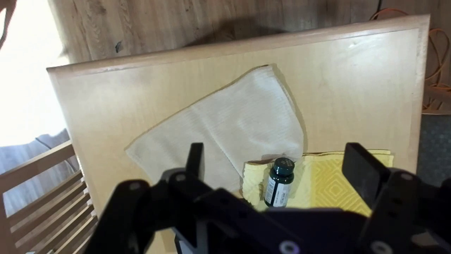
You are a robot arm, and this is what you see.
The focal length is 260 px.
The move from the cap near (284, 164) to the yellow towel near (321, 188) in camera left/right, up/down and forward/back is 9.8 centimetres to the right, 6.2 centimetres down and 5.7 centimetres forward.
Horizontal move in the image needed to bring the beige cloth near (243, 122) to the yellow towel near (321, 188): right.
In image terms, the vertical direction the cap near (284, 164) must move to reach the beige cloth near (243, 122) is up.
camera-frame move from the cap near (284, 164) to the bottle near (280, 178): 0.7 centimetres to the left, 2.9 centimetres down and 0.0 centimetres back
